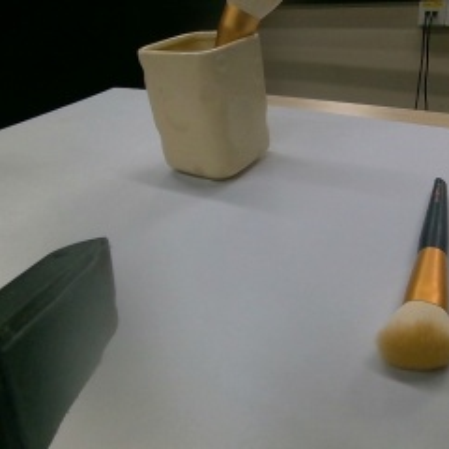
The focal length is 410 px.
**Seen from the camera, which is farther off, the cream square cup or the brush seen at (416,339)?
1: the brush 2: the cream square cup**
2

**Is the width of the cream square cup above 6 centimetres?
1: No 2: Yes**
2

